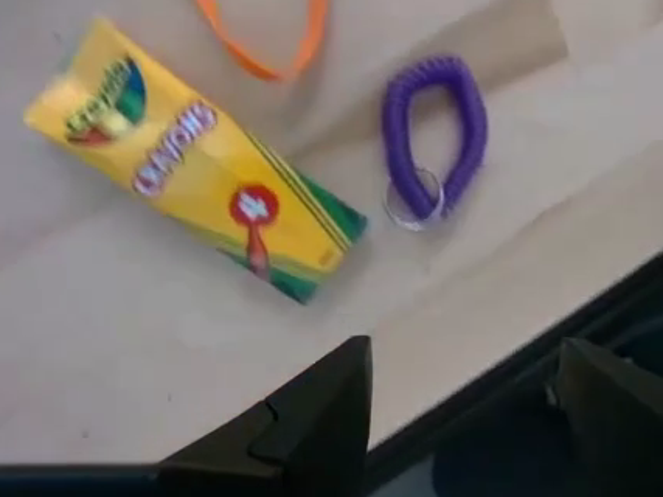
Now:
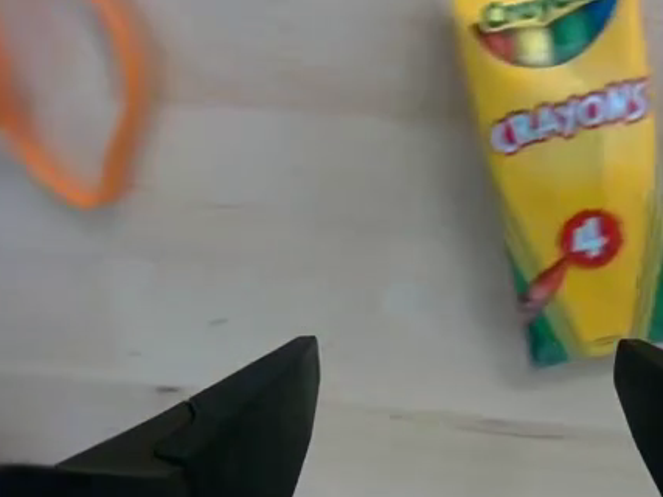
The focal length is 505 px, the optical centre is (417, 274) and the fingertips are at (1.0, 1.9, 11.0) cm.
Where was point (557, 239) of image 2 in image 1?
[234, 220]
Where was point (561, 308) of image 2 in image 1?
[279, 258]
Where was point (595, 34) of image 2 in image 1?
[143, 94]
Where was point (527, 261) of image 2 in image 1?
[232, 246]
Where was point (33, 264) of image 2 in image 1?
out of view
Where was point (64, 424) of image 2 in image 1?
out of view
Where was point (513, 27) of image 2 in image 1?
[93, 122]
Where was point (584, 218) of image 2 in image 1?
[237, 197]
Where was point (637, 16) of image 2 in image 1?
[159, 68]
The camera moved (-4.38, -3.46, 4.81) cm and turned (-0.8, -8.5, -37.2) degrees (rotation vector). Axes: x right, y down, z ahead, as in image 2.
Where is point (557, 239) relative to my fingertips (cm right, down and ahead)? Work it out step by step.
In image 1: (234, 220)
Lens distortion: small
Without the rotation = (234, 220) rotated by (0.8, 8.5, 37.2) degrees = (378, 142)
Parallax in x = 378 - 557 = -179 px
Pixels from centre = 378 - 417 = -39 px
Depth = (focal length × move right - pixels from centre × move ahead) / parallax = (505 × (-4.38) - (-39) × 4.81) / (-179) = (-2211.9 - (-187.59)) / (-179) = -2024.31 / (-179) = 11.3 cm
Right of the camera = (x - centre x) × depth / focal length = (557 - 417) × 11.3 / 505 = 3.1 cm
Down from the camera = (y - centre y) × depth / focal length = (239 - 274) × 11.3 / 505 = -0.8 cm
From the fingertips = (right, down, depth) - fingertips = (3.1, -0.8, 11.3) - (1.0, 1.9, 11.0) = (2.1, -2.7, 0.3) cm
Would the fingertips close on that exact spot? no
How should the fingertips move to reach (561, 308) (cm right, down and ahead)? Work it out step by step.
In image 1: (279, 258)
Lens distortion: small
Without the rotation = (279, 258) rotated by (0.8, 8.5, 37.2) degrees = (390, 197)
Parallax in x = 390 - 561 = -171 px
Pixels from centre = 390 - 417 = -27 px
Depth = (focal length × move right - pixels from centre × move ahead) / parallax = (505 × (-4.38) - (-27) × 4.81) / (-171) = (-2211.9 - (-129.87)) / (-171) = -2082.03 / (-171) = 12.2 cm
Right of the camera = (x - centre x) × depth / focal length = (561 - 417) × 12.2 / 505 = 3.5 cm
Down from the camera = (y - centre y) × depth / focal length = (308 - 274) × 12.2 / 505 = 0.8 cm
From the fingertips = (right, down, depth) - fingertips = (3.5, 0.8, 12.2) - (1.0, 1.9, 11.0) = (2.5, -1.1, 1.2) cm
Would the fingertips close on that exact spot? no
